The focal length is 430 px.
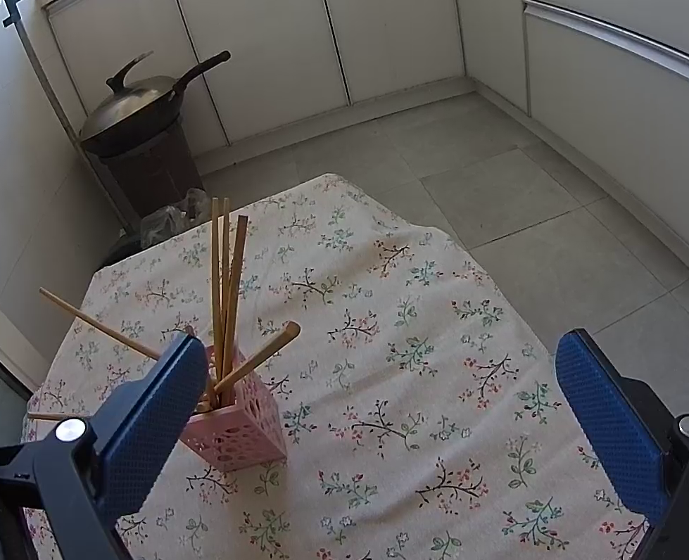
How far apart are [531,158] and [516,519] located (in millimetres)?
969

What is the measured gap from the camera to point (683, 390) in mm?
520

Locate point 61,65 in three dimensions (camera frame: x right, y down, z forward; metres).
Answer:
(-0.872, -0.595, 0.977)

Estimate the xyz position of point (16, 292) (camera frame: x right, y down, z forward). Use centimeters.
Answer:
(-65.3, 5.2, 68.2)

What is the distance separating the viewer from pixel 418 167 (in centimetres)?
112.7

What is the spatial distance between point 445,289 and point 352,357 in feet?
0.410

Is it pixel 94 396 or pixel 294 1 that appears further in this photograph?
pixel 294 1

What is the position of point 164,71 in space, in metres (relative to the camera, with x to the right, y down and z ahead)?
(-0.544, -0.586, 1.086)

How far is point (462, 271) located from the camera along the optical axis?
0.480 metres

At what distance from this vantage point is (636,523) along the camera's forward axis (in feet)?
0.793

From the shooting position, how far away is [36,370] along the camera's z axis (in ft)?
1.823

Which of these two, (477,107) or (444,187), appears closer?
(444,187)

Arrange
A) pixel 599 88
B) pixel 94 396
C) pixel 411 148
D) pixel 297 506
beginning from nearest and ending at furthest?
pixel 297 506 < pixel 94 396 < pixel 599 88 < pixel 411 148

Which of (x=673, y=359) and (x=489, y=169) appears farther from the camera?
(x=489, y=169)

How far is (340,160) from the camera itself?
1243 mm

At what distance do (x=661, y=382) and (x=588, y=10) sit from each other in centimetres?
68.3

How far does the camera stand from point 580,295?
710mm

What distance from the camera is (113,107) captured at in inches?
35.25

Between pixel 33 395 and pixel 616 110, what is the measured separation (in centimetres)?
110.0

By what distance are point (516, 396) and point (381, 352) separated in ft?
0.463

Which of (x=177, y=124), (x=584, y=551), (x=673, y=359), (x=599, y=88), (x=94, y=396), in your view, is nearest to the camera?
(x=584, y=551)

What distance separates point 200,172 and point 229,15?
521 mm

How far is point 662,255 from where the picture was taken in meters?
0.701
